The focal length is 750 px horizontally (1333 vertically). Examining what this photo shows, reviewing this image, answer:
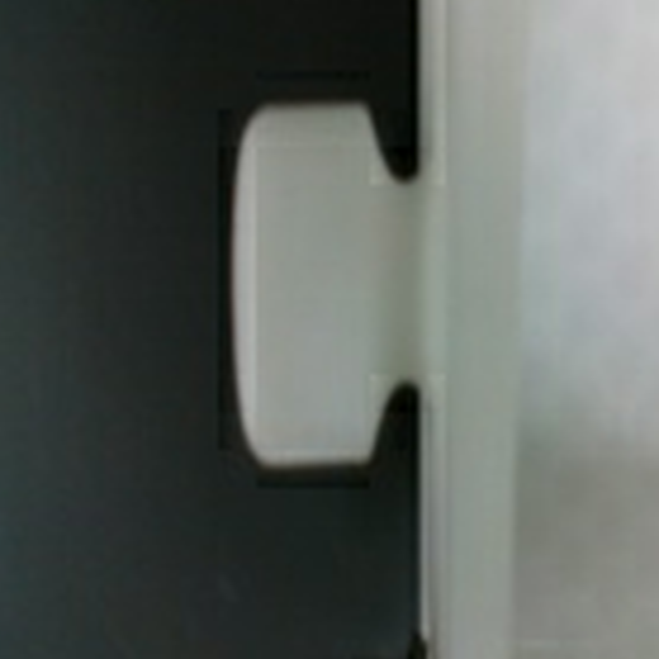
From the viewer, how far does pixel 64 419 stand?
127 millimetres

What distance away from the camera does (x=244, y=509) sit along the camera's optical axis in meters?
0.128

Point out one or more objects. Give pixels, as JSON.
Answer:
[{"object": "round knob", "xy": [324, 282]}]

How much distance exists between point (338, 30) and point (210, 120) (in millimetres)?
20

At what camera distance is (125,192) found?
11.6cm

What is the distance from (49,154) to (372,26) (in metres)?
0.049

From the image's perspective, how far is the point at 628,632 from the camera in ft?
0.413

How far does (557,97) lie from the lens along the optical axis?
107mm

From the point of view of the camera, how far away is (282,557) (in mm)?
129

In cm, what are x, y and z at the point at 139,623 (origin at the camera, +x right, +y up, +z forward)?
(-3.3, -2.9, 13.5)

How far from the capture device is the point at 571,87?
0.107 m

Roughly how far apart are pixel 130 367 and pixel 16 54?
0.100ft

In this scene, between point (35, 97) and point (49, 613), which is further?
point (49, 613)

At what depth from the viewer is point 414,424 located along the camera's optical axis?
0.397 ft

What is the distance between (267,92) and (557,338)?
4.9 centimetres

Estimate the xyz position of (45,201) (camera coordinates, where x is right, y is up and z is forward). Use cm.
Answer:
(-4.2, 1.1, 11.8)
